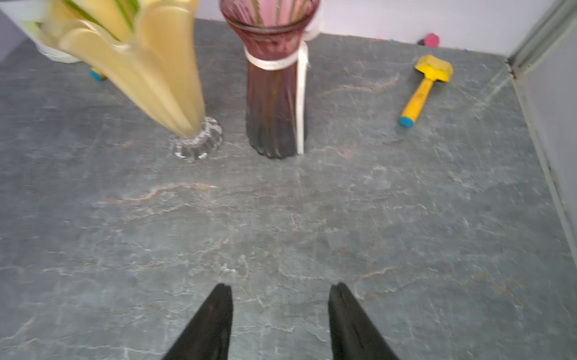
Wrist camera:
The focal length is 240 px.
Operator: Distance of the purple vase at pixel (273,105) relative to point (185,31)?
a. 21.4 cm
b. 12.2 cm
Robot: b
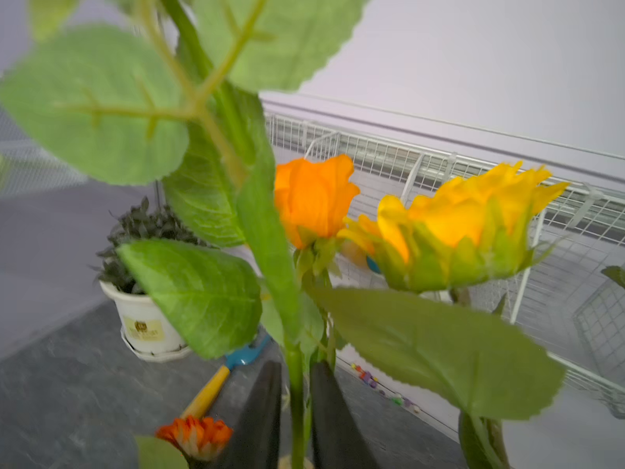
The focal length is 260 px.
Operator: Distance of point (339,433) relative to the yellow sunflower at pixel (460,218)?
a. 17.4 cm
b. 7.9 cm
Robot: b
